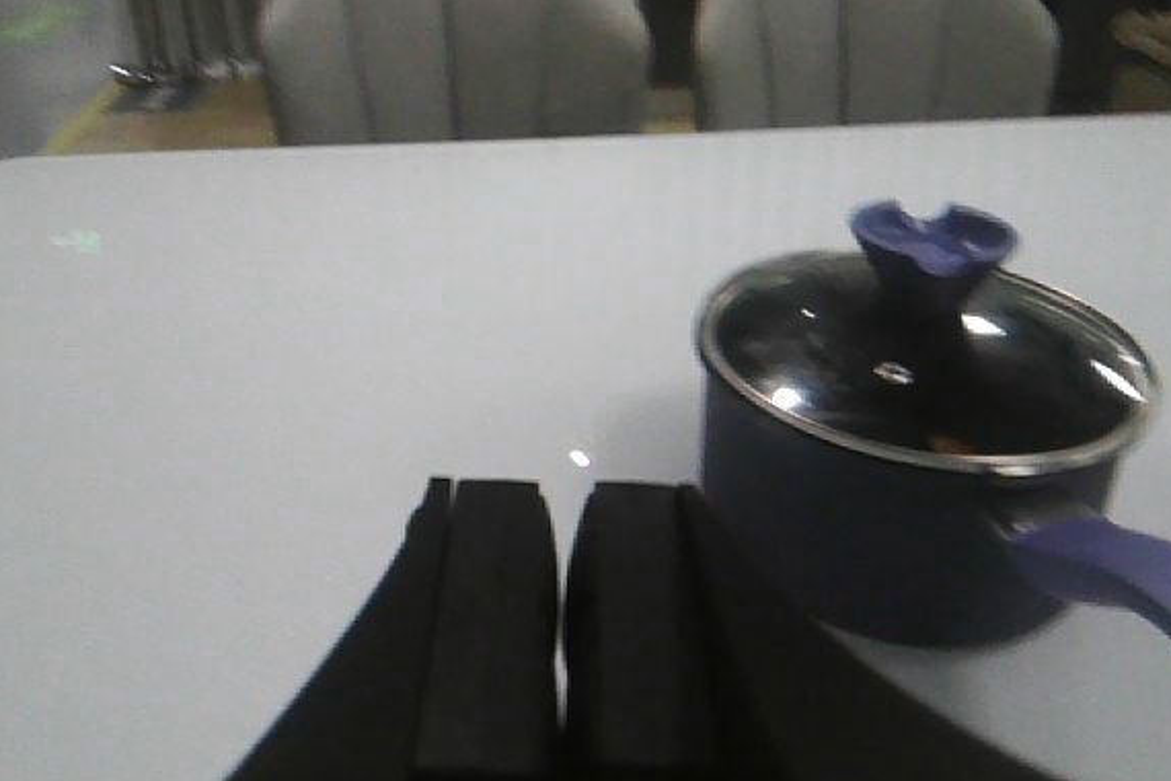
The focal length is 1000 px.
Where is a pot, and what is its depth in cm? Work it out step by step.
Pixel: (904, 340)
Endpoints: (944, 644), (1004, 223)
Size in the image = √((1004 − 944)² + (644 − 223)²) = 425 px
Physical size ≈ 15.4 cm
Depth = focal length × physical size ÷ size in the image = 1000 × 15.4 ÷ 425 = 36.2 cm
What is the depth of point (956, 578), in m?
0.341
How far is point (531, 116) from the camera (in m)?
1.342
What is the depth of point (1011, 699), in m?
0.352
